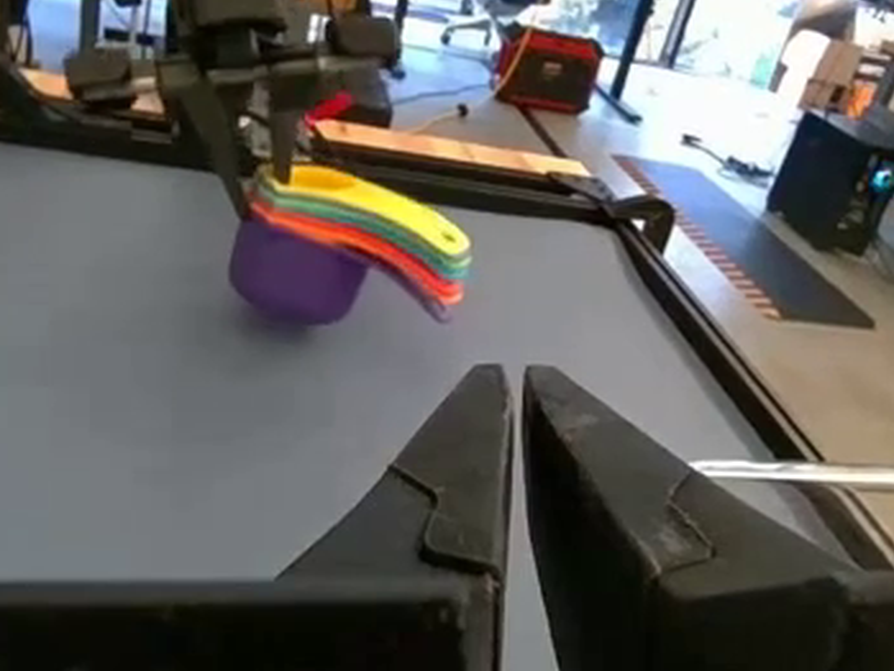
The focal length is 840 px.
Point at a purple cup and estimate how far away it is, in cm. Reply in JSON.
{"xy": [295, 277], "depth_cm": 48.3}
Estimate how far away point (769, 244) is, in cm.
337.7
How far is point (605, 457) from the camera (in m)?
0.08
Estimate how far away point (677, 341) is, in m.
0.62
